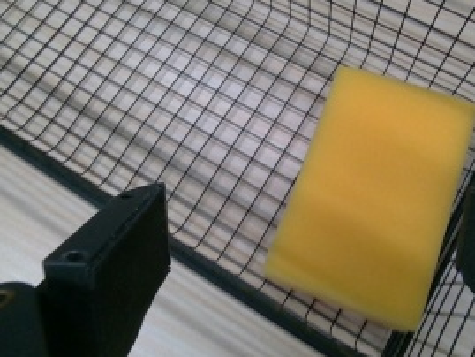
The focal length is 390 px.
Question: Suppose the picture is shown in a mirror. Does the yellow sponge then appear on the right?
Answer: no

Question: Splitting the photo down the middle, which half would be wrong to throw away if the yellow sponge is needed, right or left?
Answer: right

